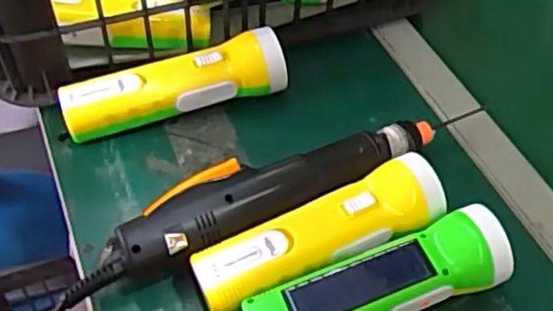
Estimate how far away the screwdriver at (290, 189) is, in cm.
45.5
